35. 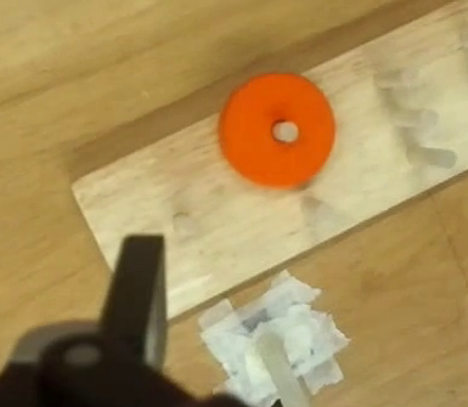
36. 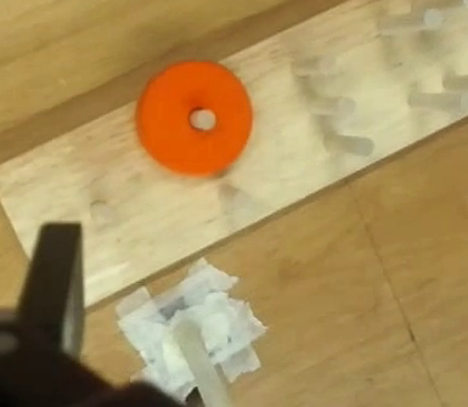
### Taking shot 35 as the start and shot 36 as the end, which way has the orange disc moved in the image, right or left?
Left.

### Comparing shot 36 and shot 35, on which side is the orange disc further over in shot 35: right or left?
Right.

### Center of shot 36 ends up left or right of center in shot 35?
Right.

